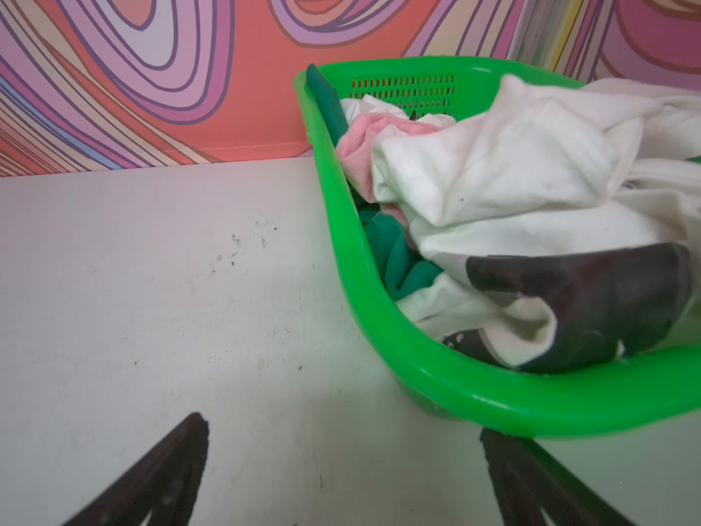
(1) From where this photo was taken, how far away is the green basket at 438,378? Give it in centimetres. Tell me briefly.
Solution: Measured from the camera, the green basket at 438,378 is 8.6 centimeters away.
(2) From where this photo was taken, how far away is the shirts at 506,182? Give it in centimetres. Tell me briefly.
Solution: Measured from the camera, the shirts at 506,182 is 13.1 centimeters away.
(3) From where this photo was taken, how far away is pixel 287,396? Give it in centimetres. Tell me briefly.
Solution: Measured from the camera, pixel 287,396 is 17.6 centimeters away.
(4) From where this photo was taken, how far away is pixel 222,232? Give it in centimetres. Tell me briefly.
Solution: Measured from the camera, pixel 222,232 is 28.1 centimeters away.
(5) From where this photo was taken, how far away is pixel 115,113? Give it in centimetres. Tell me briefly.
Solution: Measured from the camera, pixel 115,113 is 36.0 centimeters away.
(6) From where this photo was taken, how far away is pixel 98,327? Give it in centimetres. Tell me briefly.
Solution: Measured from the camera, pixel 98,327 is 20.5 centimeters away.
